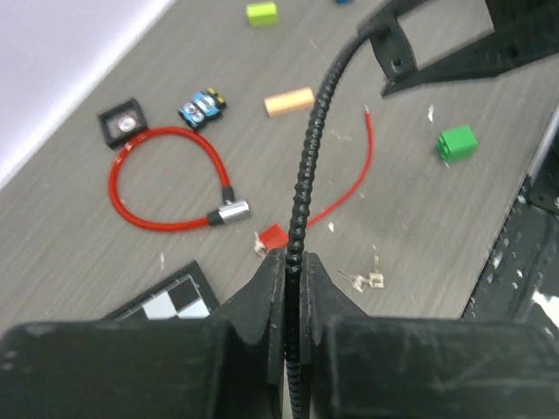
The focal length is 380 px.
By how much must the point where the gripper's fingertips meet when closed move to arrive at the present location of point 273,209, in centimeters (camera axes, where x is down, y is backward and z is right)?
(-1.9, -38.9, -1.2)

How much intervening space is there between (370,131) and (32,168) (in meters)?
0.56

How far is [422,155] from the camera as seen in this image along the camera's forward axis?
1.740ft

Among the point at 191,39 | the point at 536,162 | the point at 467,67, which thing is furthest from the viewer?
the point at 191,39

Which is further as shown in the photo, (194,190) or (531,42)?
(194,190)

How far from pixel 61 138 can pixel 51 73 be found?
0.358ft

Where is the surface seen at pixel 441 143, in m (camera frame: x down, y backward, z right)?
(-0.090, -0.506, 0.223)

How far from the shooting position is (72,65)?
677 millimetres

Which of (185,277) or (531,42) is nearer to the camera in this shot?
(531,42)

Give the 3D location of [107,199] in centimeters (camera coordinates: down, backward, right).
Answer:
(-1.5, -59.5, -26.5)

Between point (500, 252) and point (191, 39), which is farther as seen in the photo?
point (191, 39)

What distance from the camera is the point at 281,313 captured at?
0.10 m

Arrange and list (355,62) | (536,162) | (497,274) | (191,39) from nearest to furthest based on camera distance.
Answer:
1. (497,274)
2. (536,162)
3. (355,62)
4. (191,39)

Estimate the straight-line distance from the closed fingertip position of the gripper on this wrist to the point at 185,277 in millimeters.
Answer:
380

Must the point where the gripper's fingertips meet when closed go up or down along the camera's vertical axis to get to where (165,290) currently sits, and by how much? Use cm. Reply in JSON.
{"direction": "down", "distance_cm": 8.6}

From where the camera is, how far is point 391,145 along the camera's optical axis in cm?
54.6

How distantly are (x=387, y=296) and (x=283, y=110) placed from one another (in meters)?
0.32

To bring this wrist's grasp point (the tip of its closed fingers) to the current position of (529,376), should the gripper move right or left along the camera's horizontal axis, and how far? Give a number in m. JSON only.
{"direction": "right", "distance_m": 0.017}

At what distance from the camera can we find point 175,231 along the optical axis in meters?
0.55

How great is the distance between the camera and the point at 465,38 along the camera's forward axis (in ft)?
1.96

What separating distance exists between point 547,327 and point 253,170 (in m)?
0.43

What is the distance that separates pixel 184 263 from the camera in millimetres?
529

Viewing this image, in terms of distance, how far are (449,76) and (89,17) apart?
677 mm

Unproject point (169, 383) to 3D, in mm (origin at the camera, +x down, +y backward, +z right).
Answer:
(15, -32, -9)

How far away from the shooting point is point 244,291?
3.87 inches

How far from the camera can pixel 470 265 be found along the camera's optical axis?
45.9 cm

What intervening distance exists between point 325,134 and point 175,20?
15.84 inches
